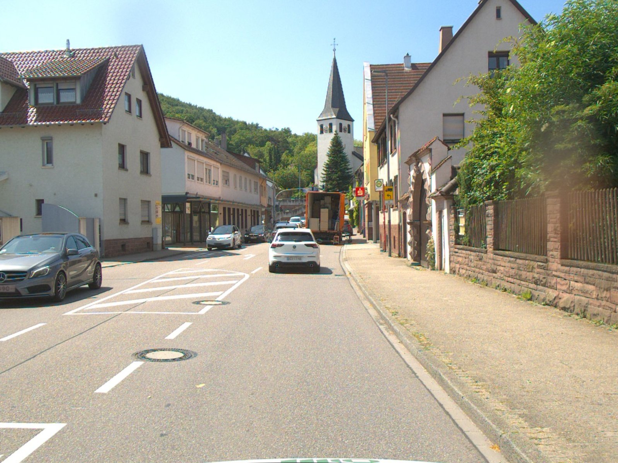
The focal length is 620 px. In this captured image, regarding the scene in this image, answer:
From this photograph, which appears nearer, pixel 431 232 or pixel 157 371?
pixel 157 371

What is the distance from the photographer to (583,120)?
1069cm

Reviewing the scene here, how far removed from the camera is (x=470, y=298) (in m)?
12.1

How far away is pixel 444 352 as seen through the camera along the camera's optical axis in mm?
7267

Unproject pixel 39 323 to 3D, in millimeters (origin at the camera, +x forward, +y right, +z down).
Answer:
(9985, -4339, 1424)

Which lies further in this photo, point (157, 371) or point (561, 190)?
point (561, 190)

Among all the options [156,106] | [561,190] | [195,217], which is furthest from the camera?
[195,217]

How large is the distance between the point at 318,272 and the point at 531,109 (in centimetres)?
1077

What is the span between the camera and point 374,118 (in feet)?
160

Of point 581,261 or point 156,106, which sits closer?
point 581,261

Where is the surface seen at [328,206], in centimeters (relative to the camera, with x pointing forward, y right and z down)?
(5293, 168, -199)

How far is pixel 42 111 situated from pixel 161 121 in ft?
28.8

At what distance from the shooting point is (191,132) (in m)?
50.9

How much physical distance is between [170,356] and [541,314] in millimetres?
5680

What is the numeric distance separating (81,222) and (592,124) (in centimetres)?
2533

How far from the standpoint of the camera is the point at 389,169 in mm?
32733

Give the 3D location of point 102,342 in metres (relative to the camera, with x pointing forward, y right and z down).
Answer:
(8.21, -2.73, 1.40)

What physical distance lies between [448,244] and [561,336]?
34.0 ft

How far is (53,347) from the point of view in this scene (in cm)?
775

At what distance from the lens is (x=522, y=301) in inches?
444

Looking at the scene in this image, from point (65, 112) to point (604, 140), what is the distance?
29009mm

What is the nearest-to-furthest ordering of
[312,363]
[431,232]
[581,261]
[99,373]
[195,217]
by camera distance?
[99,373], [312,363], [581,261], [431,232], [195,217]

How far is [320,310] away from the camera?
38.2ft
